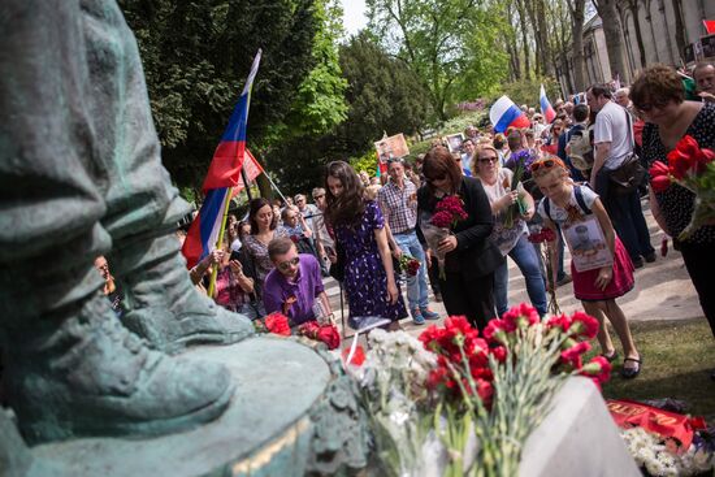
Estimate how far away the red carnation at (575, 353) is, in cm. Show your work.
Endpoints: (585, 341), (572, 368)
Actual span ≈ 10.5 cm
Span in pixels = √((585 - 572)² + (368 - 341)²) = 30 px
Focal length ≈ 660 px
Distance from the camera = focal length · actual span / span in pixels = 660 · 10.5 / 30 = 231.0 cm
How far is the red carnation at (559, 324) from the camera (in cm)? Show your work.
Endpoints: (547, 322), (571, 323)
Actual span ≈ 8.9 cm
Span in pixels = √((571 - 547)² + (323 - 322)²) = 24 px
Distance from the camera = focal length · actual span / span in pixels = 660 · 8.9 / 24 = 244.8 cm
